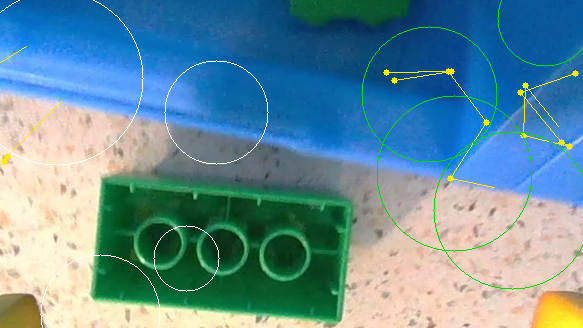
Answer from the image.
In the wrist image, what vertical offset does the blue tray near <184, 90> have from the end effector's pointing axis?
up: 35 millimeters

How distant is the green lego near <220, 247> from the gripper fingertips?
48 millimeters

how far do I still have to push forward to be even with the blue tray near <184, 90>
23 millimeters

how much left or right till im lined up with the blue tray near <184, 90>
left: 19 millimeters

